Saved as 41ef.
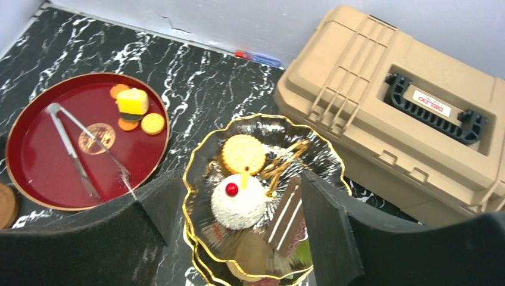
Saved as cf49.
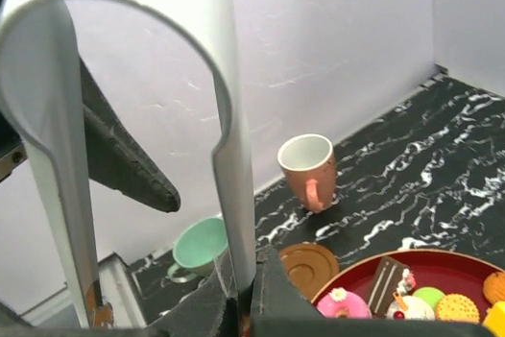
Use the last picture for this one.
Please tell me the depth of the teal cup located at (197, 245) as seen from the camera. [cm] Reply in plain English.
The teal cup located at (197, 245) is at a depth of 63.5 cm.

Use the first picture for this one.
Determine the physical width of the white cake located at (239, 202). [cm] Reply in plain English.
Measured across, the white cake located at (239, 202) comes to 5.7 cm.

